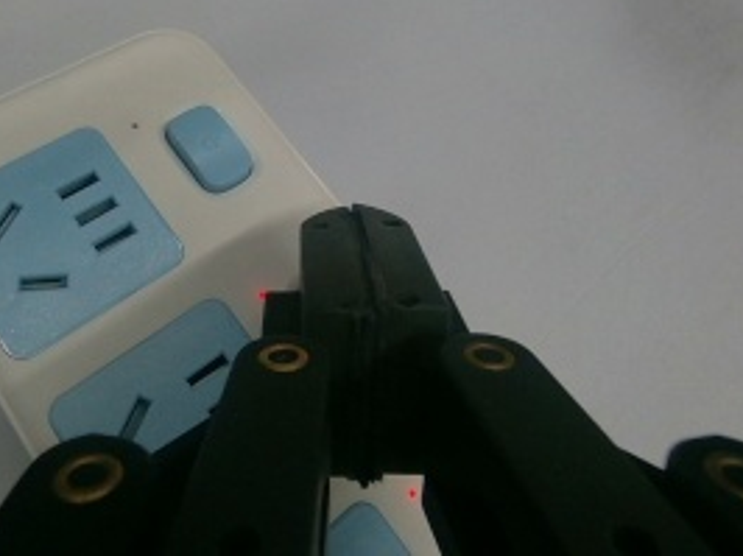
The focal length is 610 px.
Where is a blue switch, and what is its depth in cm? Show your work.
Location: (208, 146)
Opposite edges: (184, 114), (236, 184)
Size in pixels = sqrt((236 - 184)**2 + (184 - 114)**2) = 87 px
True size ~ 1.8 cm
Distance from the camera = focal length * true size / size in pixels = 610 * 1.8 / 87 = 12.6 cm
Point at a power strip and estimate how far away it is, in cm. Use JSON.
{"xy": [101, 202], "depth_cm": 11.1}
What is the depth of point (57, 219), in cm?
10.8
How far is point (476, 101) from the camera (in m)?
0.176
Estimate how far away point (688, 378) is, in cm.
15.3
